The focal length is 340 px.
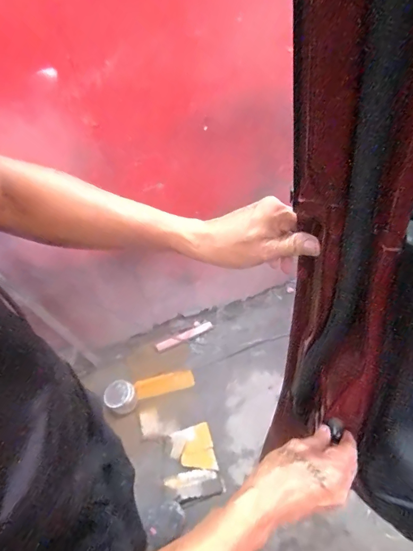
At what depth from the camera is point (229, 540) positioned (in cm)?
31.6

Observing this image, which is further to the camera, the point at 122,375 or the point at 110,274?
the point at 122,375

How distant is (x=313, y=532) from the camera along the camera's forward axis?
3.277 feet

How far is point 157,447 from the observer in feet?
3.967

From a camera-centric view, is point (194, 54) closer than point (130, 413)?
Yes

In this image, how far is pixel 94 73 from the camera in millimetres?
847

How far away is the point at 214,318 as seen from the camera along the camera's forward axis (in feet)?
5.235

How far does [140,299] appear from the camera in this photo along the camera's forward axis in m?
1.295

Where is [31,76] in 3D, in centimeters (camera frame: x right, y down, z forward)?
(-40.6, -46.0, 79.5)

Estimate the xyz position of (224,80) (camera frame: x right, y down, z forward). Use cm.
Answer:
(4.5, -48.3, 85.3)

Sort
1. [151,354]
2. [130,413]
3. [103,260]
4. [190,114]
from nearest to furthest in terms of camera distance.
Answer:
[190,114]
[103,260]
[130,413]
[151,354]

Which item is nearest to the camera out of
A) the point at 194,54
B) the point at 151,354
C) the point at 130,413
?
the point at 194,54

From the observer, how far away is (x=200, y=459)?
1.191m

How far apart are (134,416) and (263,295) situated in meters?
0.796

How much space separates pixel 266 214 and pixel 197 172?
696 mm

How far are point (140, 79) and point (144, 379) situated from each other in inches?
42.05

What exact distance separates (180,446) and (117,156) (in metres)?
0.988

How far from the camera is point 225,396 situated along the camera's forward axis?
1363mm

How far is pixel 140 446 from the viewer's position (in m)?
1.199

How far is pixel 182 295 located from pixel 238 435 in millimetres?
566

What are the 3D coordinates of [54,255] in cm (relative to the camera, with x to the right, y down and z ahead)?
(-50.9, -6.8, 115.0)

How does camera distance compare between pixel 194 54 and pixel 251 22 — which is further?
pixel 194 54

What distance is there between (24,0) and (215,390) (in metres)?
1.302
